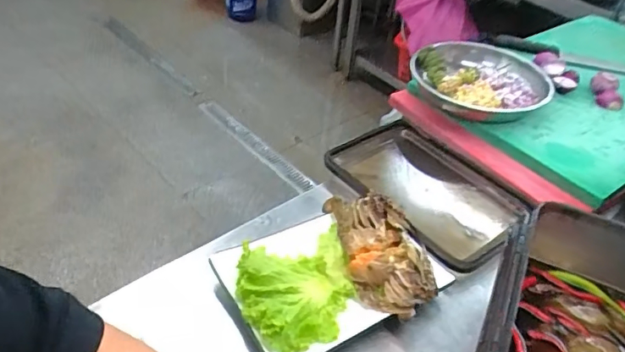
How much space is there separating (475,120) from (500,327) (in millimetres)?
482

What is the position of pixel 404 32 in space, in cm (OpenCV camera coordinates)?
(40.5, -63.3, 224.4)

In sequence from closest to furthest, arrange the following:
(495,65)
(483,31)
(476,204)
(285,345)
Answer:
(285,345) < (476,204) < (495,65) < (483,31)

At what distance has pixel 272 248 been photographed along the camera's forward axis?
0.637 metres

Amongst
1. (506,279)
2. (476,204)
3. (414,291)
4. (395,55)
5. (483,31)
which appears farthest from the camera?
(395,55)

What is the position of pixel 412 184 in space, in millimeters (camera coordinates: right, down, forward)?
(161, 13, 814)

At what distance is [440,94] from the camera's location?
2.888ft

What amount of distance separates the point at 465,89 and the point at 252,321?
1.864 feet

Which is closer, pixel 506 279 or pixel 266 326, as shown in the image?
pixel 506 279

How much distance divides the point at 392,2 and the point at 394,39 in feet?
1.210

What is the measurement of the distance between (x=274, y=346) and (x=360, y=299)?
11.8cm

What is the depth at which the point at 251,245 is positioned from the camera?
0.628 meters

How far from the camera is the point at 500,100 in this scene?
890 mm

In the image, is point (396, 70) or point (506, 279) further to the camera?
point (396, 70)

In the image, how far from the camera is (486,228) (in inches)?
29.70

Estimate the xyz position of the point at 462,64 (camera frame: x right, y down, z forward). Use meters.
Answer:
(0.282, -0.209, 0.954)

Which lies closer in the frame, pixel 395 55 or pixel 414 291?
pixel 414 291

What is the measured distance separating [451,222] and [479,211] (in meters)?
0.046

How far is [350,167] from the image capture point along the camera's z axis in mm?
819

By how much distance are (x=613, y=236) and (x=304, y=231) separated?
36.5 cm

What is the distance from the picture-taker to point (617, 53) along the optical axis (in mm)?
1227

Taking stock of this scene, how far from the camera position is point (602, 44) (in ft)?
4.028

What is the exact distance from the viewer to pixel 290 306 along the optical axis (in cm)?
57.2
